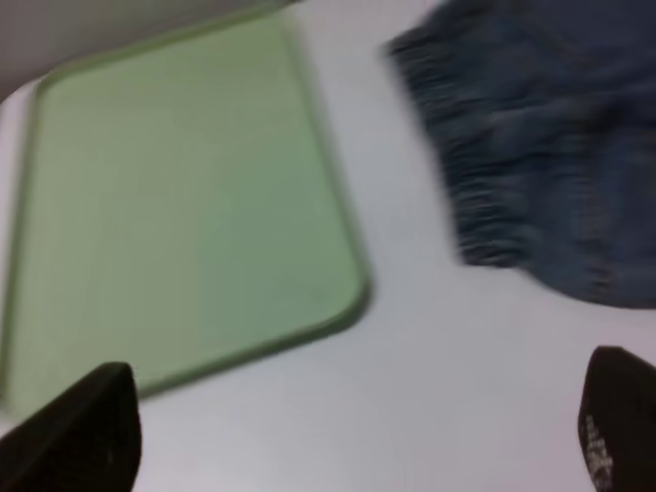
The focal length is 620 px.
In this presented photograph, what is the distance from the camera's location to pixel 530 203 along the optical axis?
388mm

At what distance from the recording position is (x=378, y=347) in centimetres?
35.0

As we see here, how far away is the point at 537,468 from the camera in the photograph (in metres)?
0.298

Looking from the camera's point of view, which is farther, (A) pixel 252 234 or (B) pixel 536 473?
(A) pixel 252 234

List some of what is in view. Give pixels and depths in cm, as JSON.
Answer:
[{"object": "tray", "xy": [183, 195], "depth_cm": 44.2}, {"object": "waistband", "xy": [482, 174], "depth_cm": 40.7}]

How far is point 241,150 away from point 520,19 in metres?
0.240

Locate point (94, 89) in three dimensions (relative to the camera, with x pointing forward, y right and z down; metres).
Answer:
(0.546, -0.202, -0.135)

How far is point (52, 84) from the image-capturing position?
0.579 metres

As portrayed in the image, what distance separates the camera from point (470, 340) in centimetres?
34.2

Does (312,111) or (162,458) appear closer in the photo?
(162,458)

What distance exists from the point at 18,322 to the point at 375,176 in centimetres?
25.2

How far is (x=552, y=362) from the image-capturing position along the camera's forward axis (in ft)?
1.071

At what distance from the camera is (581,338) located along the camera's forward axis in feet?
1.087

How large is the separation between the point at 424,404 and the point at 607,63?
278 millimetres

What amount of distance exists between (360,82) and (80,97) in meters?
0.244

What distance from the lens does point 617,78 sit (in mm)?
427

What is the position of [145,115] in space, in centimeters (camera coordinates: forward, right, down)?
(50.1, -14.5, -10.4)
